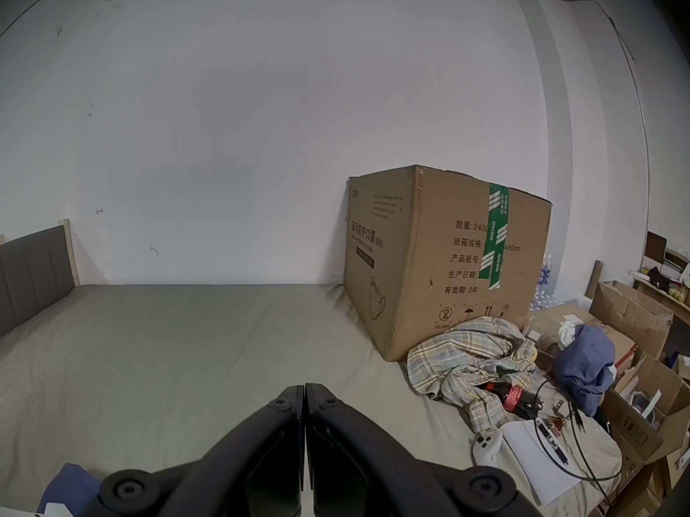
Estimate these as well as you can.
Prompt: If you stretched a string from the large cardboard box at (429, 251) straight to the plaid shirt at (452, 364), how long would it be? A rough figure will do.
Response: 272 millimetres

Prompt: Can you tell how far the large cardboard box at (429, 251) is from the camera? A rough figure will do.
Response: 532 millimetres or so.

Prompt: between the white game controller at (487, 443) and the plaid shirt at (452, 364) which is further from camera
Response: It would be the plaid shirt.

